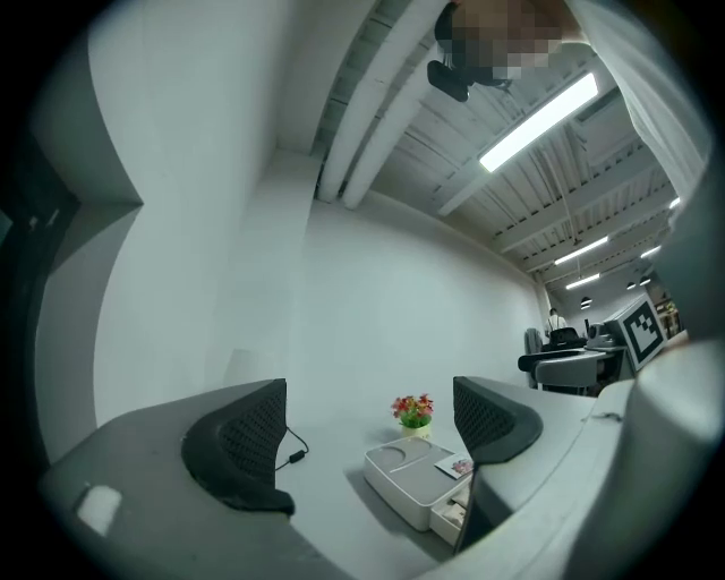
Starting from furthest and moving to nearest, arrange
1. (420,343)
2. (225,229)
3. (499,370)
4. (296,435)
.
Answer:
(499,370) → (420,343) → (225,229) → (296,435)

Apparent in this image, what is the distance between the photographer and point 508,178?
1.555 meters

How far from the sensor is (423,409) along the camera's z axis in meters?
0.545

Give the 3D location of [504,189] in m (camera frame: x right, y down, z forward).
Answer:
(1.863, -1.369, 1.732)

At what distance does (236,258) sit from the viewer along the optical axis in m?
0.770

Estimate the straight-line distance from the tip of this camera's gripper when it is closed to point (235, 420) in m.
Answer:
0.087

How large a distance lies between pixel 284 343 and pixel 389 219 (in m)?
1.485

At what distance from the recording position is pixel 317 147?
1.283 m

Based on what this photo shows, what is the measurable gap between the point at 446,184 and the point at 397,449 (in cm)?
242.4

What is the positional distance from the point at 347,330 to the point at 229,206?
989 mm

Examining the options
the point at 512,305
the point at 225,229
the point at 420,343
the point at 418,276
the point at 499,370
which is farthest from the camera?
the point at 512,305

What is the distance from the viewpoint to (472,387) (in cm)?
6.6

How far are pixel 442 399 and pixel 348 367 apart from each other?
37.56 inches

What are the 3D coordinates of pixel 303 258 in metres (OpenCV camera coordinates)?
(-0.449, -0.228, 1.161)

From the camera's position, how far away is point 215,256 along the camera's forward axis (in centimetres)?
61.3

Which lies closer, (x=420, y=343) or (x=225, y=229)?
(x=225, y=229)

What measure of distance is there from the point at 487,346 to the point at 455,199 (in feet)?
5.936

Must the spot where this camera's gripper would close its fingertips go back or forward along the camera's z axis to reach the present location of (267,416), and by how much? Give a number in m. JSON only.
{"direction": "back", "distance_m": 0.050}

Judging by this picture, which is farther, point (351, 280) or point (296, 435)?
point (351, 280)

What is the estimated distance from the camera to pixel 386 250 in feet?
4.990

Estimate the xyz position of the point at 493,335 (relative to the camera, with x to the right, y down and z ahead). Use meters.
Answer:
(1.681, 0.597, 1.929)

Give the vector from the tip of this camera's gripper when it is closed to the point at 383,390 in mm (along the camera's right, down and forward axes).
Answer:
(113, 655, 1006)

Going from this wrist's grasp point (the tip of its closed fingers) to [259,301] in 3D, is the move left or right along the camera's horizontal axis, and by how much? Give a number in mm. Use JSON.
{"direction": "left", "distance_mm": 539}

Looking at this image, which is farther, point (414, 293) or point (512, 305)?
point (512, 305)

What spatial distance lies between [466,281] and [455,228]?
747 millimetres

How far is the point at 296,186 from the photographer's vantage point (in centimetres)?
107.6

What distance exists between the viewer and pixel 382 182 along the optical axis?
1679 mm
